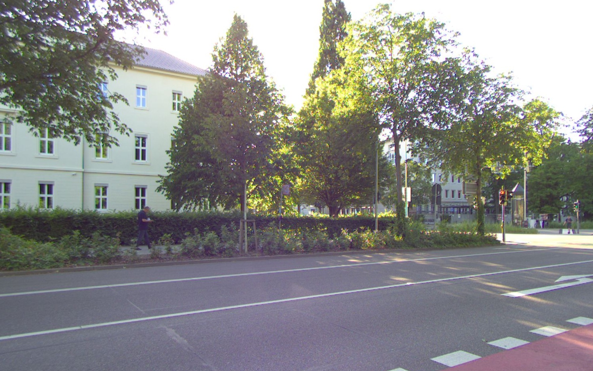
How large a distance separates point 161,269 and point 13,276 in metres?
3.45

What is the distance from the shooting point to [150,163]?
32.3 m

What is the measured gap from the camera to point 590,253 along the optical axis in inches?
575

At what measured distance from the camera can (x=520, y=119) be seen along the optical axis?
20.2 m

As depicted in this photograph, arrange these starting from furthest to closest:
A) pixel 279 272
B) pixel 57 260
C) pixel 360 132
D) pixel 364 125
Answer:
pixel 360 132, pixel 364 125, pixel 57 260, pixel 279 272

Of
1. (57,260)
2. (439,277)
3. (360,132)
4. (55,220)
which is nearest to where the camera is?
(439,277)

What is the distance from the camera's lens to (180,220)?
18.6 meters

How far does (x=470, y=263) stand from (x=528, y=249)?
251 inches

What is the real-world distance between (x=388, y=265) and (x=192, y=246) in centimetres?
646

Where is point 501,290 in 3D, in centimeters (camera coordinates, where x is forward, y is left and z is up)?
(762, -387, -192)

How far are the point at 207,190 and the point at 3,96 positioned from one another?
1237cm

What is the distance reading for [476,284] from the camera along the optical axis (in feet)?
26.5

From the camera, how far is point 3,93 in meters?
11.7

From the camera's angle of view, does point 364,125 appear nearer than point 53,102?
No

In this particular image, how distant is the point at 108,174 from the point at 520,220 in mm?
43037

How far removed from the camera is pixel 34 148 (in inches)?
1077

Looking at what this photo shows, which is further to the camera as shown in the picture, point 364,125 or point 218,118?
point 364,125

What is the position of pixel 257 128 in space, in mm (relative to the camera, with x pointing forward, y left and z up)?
(14050, 1406, 1943)

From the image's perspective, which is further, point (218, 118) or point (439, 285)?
point (218, 118)

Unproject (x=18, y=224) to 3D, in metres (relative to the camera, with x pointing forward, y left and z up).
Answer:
(14.69, 10.97, -1.47)

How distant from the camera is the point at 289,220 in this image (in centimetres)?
2223

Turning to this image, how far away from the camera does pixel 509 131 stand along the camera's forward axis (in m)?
20.7

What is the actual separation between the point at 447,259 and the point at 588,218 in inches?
2033
